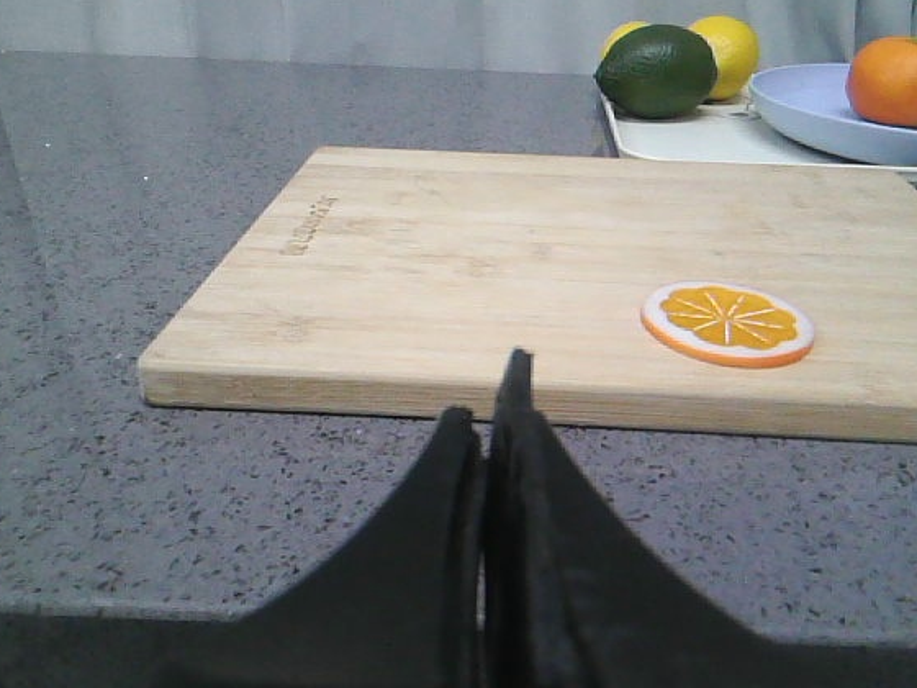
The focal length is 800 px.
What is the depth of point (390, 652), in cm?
6.0
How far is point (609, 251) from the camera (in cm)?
34.2
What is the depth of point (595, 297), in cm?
30.4
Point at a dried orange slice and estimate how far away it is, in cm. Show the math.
Position in the image: (716, 321)
Edges: (643, 308), (812, 340)
Size in pixels = √((812 - 643)² + (340 - 308)²) = 172 px
Physical size ≈ 5.7 cm
Depth = focal length · physical size / size in pixels = 800 · 5.7 / 172 = 26.5 cm
